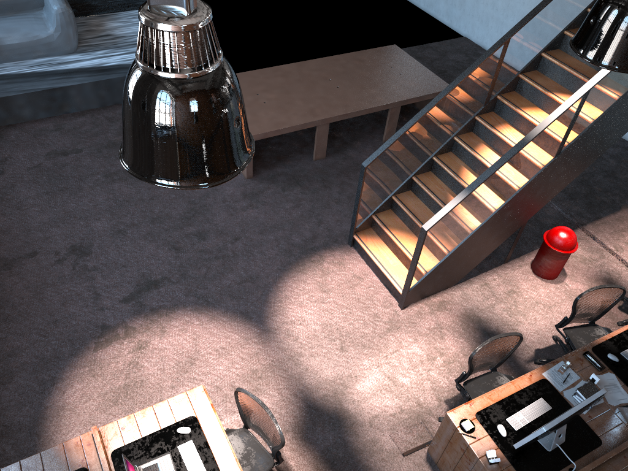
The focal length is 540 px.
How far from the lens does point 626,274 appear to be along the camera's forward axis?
7051 mm

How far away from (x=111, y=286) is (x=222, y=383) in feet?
6.00

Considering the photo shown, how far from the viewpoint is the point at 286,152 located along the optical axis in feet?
27.4

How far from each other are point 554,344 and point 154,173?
5670mm

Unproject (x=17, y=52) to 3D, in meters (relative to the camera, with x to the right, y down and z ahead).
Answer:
(-4.72, -2.92, 8.66)

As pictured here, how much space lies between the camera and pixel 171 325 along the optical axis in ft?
19.4

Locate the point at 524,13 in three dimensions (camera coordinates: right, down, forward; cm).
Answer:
(406, -429, 1050)

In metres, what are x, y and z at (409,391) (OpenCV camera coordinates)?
(0.98, 1.60, 5.56)

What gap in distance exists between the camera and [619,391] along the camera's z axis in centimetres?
491

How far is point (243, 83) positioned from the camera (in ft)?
27.3

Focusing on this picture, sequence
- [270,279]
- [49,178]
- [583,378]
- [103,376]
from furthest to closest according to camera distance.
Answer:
[49,178], [270,279], [103,376], [583,378]

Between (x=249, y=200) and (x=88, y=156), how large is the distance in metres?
2.51

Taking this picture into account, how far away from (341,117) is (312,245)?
2129 mm

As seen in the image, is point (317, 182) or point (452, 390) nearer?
point (452, 390)

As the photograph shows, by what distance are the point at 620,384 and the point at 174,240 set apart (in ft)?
16.7

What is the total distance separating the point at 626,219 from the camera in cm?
786

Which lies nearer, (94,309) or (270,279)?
(94,309)

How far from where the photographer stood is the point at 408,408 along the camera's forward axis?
17.8ft

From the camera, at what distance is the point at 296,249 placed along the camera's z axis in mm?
6896

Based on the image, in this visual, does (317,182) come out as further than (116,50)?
No

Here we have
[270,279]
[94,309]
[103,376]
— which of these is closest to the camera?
[103,376]

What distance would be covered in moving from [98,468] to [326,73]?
6.63 metres

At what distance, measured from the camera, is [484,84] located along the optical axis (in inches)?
247
